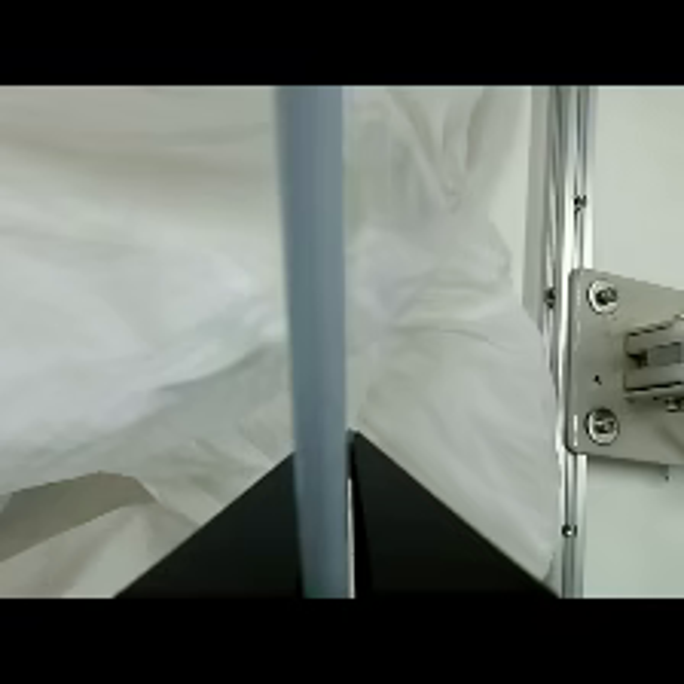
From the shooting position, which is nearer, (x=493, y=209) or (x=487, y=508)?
(x=487, y=508)

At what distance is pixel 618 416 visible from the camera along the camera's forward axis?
0.373m

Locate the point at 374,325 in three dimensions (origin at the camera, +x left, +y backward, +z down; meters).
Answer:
(-0.021, -0.277, -0.011)

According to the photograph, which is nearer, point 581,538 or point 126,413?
point 126,413

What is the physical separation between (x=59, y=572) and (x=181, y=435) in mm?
56

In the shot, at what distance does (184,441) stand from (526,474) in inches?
5.06

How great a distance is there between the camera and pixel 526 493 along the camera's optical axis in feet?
0.902

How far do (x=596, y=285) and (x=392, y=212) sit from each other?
0.150 meters

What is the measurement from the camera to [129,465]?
237 millimetres

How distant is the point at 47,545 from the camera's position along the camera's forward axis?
235 millimetres

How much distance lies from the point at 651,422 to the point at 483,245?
0.470 ft

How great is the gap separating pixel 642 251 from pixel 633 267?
1.3cm

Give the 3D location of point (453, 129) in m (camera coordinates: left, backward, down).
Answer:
(-0.066, -0.362, -0.111)

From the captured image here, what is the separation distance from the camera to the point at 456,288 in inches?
11.81

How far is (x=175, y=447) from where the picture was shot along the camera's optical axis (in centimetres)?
23.7

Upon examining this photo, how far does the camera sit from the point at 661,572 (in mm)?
385

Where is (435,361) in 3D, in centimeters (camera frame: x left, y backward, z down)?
(-4.4, -27.9, 0.3)

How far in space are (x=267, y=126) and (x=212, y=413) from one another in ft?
0.447

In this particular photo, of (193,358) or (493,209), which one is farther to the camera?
(493,209)

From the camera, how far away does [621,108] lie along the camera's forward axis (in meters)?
0.429

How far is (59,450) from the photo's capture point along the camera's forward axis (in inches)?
9.03
